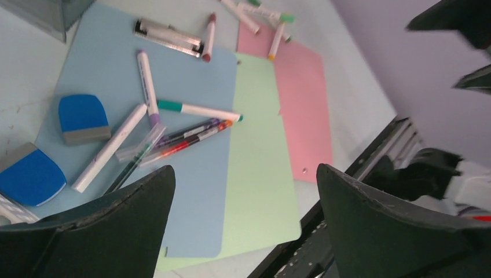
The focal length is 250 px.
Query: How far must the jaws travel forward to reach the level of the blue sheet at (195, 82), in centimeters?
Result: Close to 21.8 centimeters.
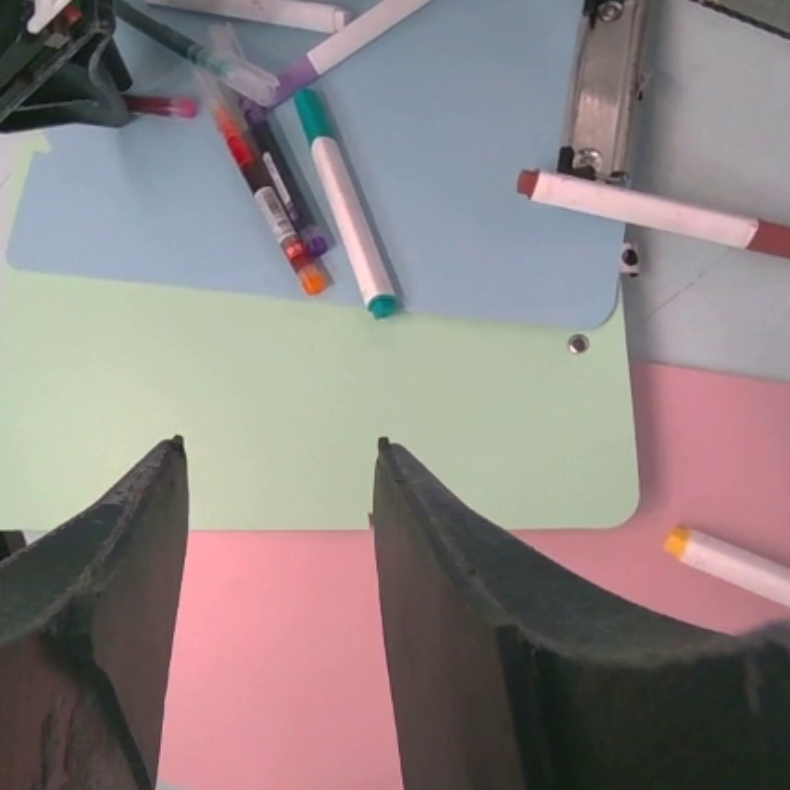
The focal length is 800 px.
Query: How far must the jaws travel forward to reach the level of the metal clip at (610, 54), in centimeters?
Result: Close to 23.6 centimeters.
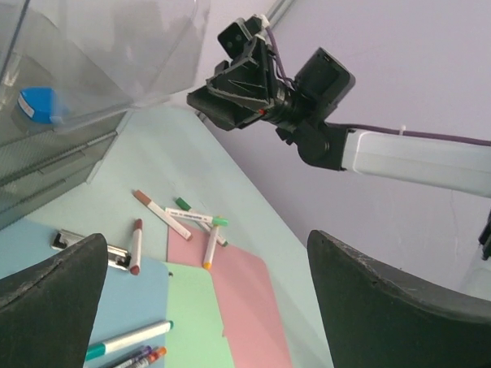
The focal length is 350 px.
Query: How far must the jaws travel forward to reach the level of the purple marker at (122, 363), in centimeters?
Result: Close to 1.5 centimeters.
